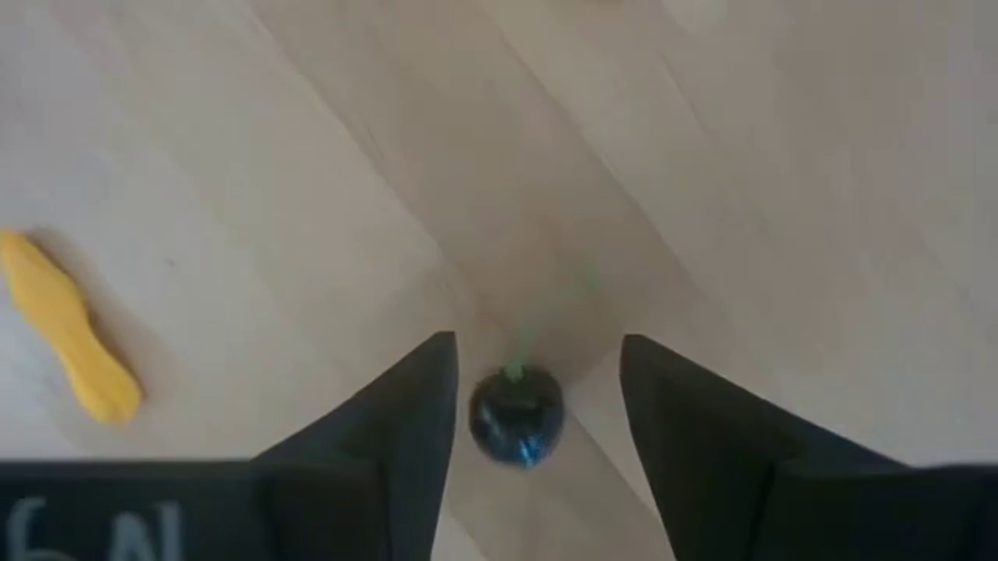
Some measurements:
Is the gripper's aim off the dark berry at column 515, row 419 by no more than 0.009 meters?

no

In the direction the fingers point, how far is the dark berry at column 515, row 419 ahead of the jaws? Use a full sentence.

The remaining forward travel before the fingers are even with the dark berry at column 515, row 419 is 0.006 meters.

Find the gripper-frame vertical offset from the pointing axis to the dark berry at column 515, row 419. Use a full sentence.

The up/down offset of the dark berry at column 515, row 419 from the tool axis, in the gripper's own frame, is 0.020 meters down.

